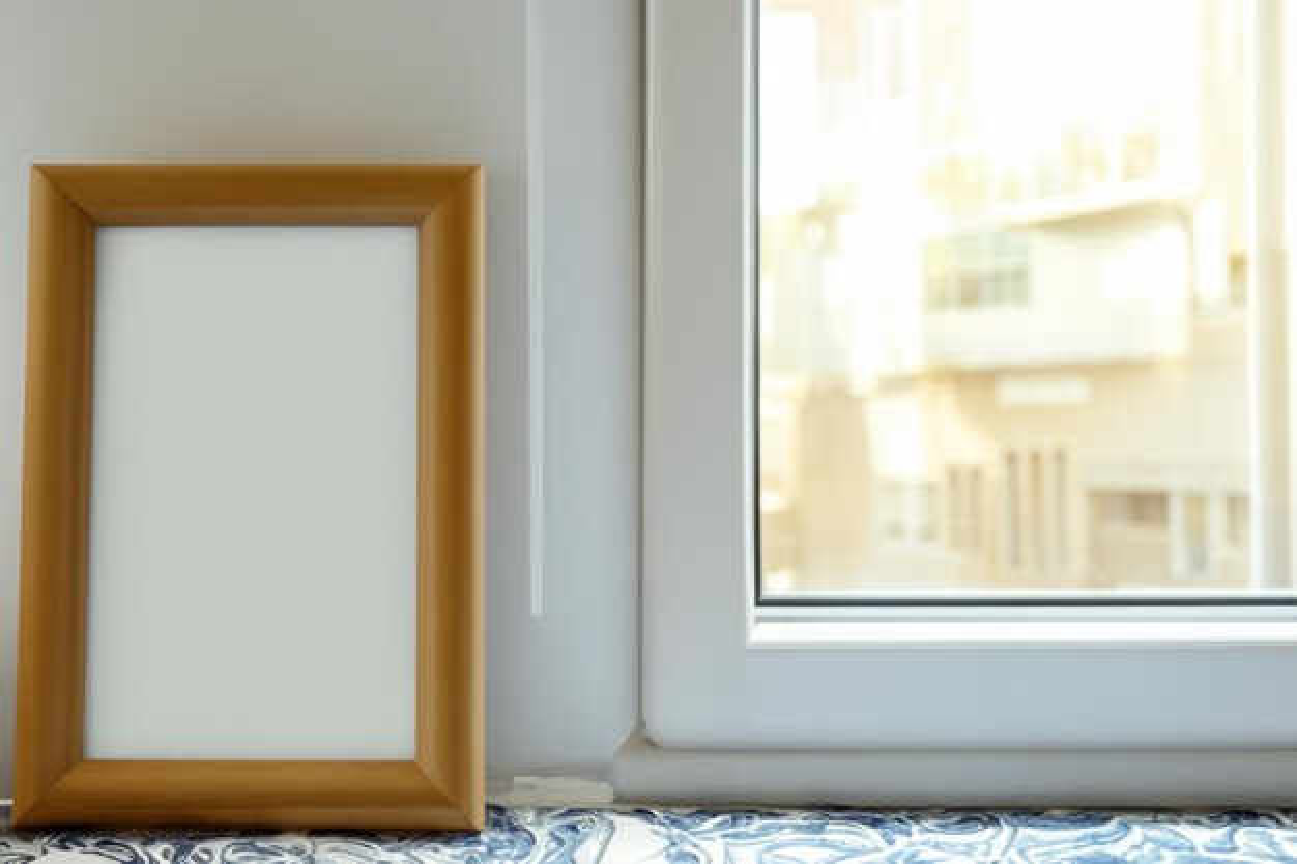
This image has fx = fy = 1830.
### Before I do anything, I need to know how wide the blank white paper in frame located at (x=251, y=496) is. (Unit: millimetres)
161 mm.

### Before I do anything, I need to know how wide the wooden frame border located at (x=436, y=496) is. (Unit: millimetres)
224 mm.

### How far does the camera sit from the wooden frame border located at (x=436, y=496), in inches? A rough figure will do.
36 in.

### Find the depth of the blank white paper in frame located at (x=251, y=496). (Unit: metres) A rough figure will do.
0.93 m.

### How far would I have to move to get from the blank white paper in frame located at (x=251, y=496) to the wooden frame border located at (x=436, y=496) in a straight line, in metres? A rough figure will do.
0.10 m.

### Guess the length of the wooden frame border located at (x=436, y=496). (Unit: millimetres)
326 mm.

